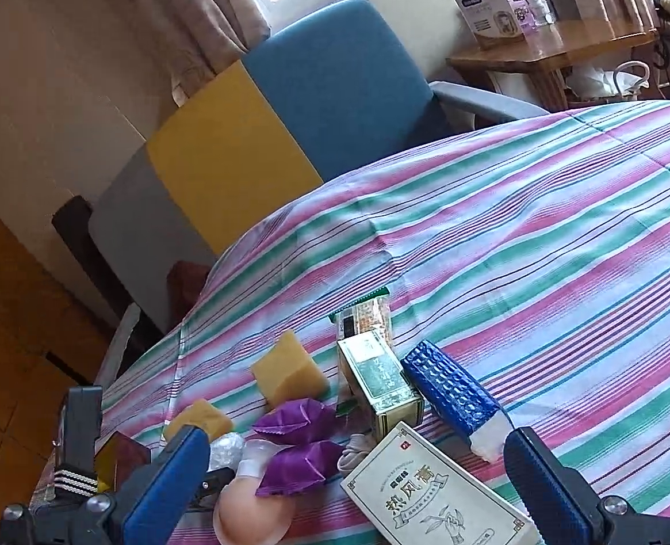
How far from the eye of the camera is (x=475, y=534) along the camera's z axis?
113mm

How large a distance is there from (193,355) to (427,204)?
1.254ft

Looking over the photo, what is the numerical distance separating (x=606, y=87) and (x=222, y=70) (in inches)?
42.17

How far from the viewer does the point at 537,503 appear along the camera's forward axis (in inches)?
2.82

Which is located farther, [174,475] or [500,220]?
[500,220]

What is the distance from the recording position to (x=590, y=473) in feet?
0.44

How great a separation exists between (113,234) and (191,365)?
80.6cm

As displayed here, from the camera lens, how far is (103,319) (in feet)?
4.73

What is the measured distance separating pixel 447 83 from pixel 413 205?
62.7 cm

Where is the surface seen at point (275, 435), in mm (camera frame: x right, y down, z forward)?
(-45, 117, 236)

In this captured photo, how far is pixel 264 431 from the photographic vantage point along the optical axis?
239 millimetres

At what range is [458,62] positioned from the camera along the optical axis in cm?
91.6

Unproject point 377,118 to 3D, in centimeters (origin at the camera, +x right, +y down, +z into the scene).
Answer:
(10.3, -40.0, 85.1)

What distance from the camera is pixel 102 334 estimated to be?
4.574 ft

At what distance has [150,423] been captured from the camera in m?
0.42

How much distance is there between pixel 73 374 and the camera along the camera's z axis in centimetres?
112.9

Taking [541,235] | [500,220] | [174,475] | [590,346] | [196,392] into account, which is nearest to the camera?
[174,475]

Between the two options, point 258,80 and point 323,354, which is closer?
point 323,354

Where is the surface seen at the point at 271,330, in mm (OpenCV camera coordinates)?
(-76, 68, 413)

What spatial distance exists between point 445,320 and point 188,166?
882 mm

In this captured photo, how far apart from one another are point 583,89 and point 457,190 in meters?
0.68

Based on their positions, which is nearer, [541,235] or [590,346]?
[590,346]

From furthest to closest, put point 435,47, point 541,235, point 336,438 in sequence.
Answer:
point 435,47 → point 541,235 → point 336,438
